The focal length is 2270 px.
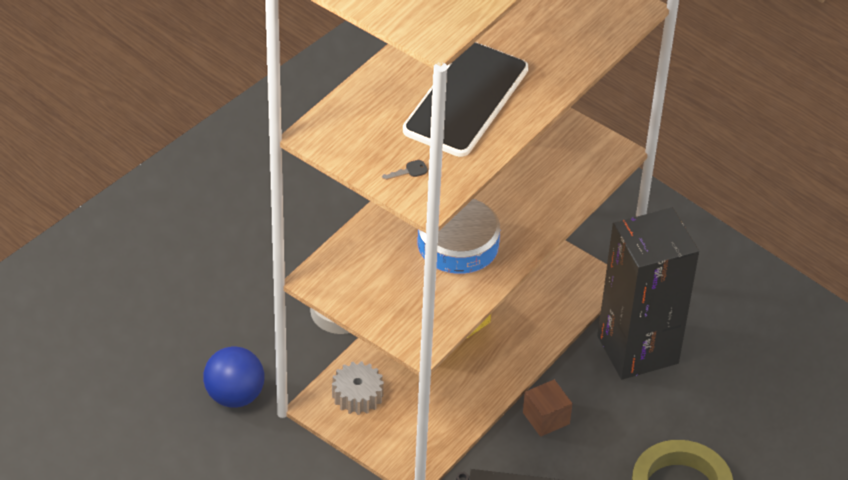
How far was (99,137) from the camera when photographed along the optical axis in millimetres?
4054

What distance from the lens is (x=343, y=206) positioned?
2.71m

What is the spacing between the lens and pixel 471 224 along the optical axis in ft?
7.72

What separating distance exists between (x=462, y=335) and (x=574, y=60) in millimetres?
299

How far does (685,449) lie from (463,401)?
0.25 meters

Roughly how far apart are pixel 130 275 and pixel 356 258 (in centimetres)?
37.7

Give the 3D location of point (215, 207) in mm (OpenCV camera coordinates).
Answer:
(-248, -39, 2701)

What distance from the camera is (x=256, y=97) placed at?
9.275 feet

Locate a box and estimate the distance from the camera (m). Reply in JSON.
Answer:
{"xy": [647, 292], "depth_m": 2.440}

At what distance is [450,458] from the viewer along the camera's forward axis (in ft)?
8.06

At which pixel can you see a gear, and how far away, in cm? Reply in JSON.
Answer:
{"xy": [357, 388], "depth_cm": 248.7}

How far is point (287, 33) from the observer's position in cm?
425.0

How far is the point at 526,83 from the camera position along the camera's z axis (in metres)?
2.24

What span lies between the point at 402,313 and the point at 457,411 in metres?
0.23

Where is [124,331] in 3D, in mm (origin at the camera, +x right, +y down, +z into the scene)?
(-339, 103, 2570)

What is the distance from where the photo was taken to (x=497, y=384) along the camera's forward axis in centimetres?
252.7

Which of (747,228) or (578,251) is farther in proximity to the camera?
(747,228)

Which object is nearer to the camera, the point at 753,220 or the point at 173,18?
the point at 753,220

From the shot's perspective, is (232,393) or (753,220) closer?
(232,393)
